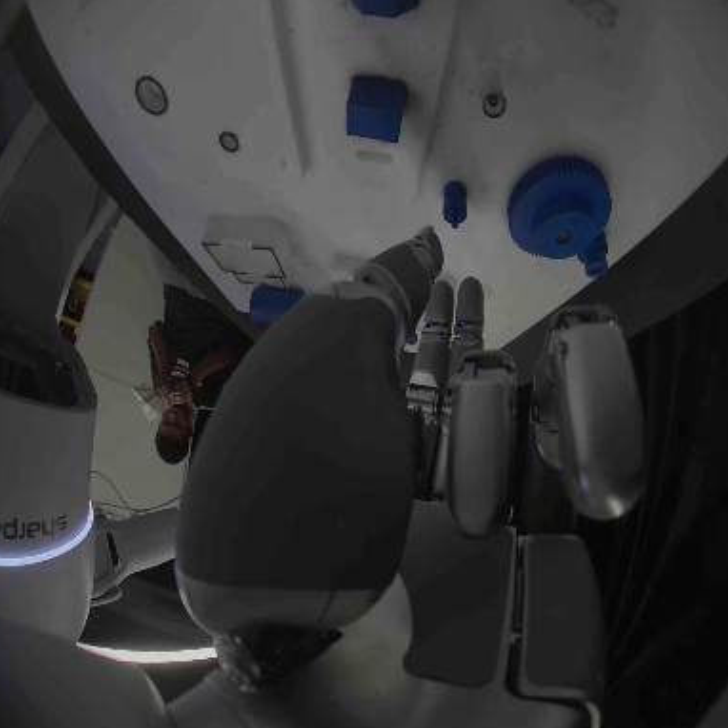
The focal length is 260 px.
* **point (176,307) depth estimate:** 41.2 inches.
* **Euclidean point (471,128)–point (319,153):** 3.2 inches.
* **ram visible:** No.
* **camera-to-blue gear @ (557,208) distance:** 3.9 inches.
